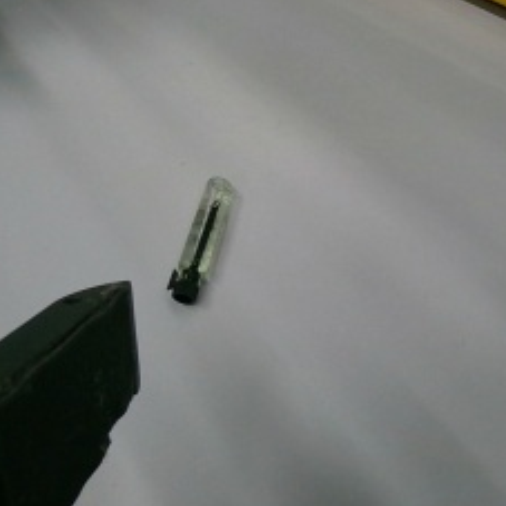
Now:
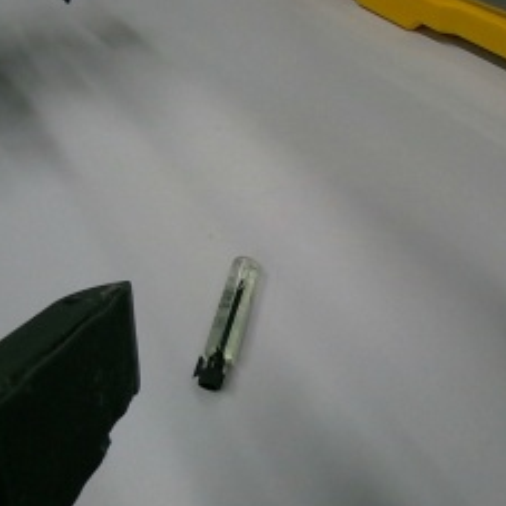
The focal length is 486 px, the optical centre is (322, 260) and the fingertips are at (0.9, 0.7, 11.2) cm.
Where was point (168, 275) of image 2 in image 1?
[141, 199]
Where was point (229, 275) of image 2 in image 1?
[203, 196]
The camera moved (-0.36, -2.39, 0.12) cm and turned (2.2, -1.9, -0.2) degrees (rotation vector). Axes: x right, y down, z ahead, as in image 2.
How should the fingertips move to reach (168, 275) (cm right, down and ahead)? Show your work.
Match in image 1: (141, 199)
Lens distortion: small
Without the rotation = (141, 199) rotated by (-2.2, 1.9, 0.2) degrees = (160, 218)
Shift in y = 218 − 275 = -57 px
Pixels from centre = 218 − 260 = -42 px
Depth = (focal length × move down − pixels from centre × move ahead) / shift = (486 × (-2.39) − (-42) × 0.12) / (-57) = (-1161.54 − (-5.04)) / (-57) = -1156.5 / (-57) = 20.3 cm
Right of the camera = (x − centre x) × depth / focal length = (168 − 322) × 20.3 / 486 = -6.4 cm
Down from the camera = (y − centre y) × depth / focal length = (275 − 260) × 20.3 / 486 = 0.6 cm
From the fingertips = (right, down, depth) − fingertips = (-6.4, 0.6, 20.3) − (0.9, 0.7, 11.2) = (-7.3, -0.1, 9.1) cm
Between the fingers? no
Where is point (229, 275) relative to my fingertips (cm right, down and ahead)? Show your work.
Match in image 1: (203, 196)
Lens distortion: small
Without the rotation = (203, 196) rotated by (-2.2, 1.9, 0.2) degrees = (221, 215)
Shift in y = 215 − 275 = -60 px
Pixels from centre = 215 − 260 = -45 px
Depth = (focal length × move down − pixels from centre × move ahead) / shift = (486 × (-2.39) − (-45) × 0.12) / (-60) = (-1161.54 − (-5.4)) / (-60) = -1156.14 / (-60) = 19.3 cm
Right of the camera = (x − centre x) × depth / focal length = (229 − 322) × 19.3 / 486 = -3.7 cm
Down from the camera = (y − centre y) × depth / focal length = (275 − 260) × 19.3 / 486 = 0.6 cm
From the fingertips = (right, down, depth) − fingertips = (-3.7, 0.6, 19.3) − (0.9, 0.7, 11.2) = (-4.6, -0.1, 8.1) cm
Between the fingers? no
